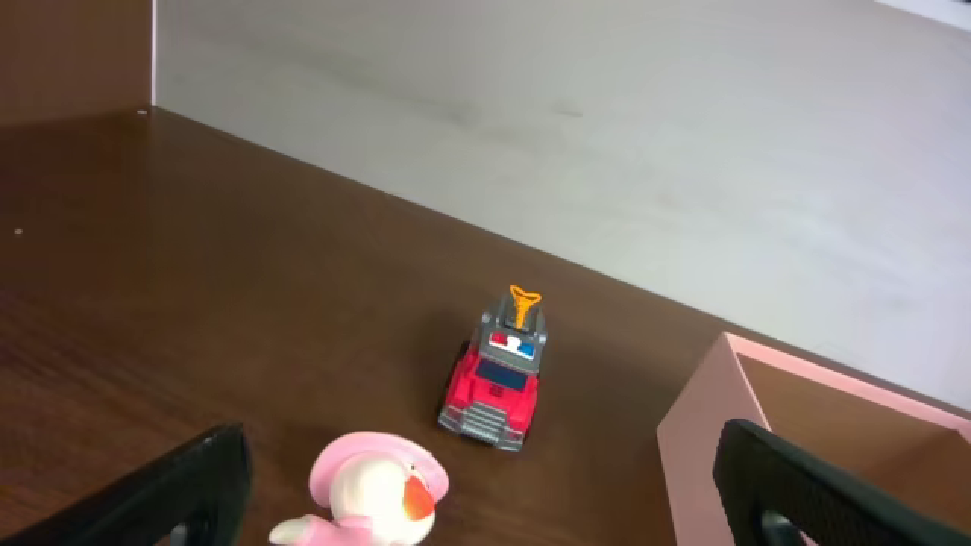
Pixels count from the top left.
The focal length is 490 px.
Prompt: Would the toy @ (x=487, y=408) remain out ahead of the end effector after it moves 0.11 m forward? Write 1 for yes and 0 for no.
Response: 1

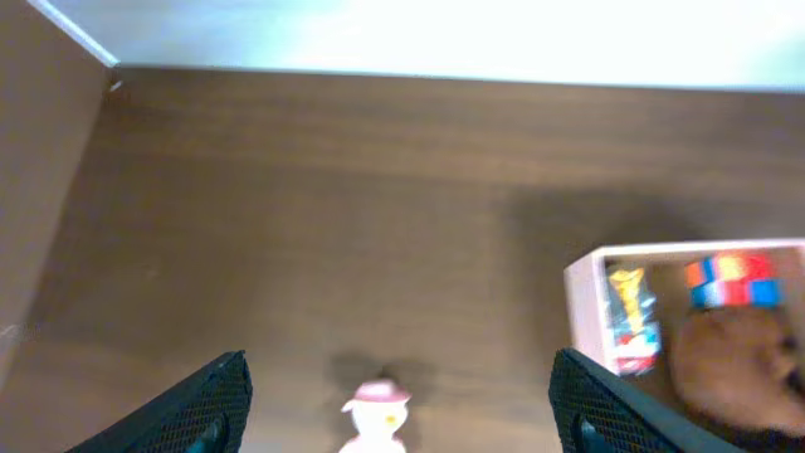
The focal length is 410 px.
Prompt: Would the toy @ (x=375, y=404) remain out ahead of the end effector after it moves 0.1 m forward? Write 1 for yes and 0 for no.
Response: 1

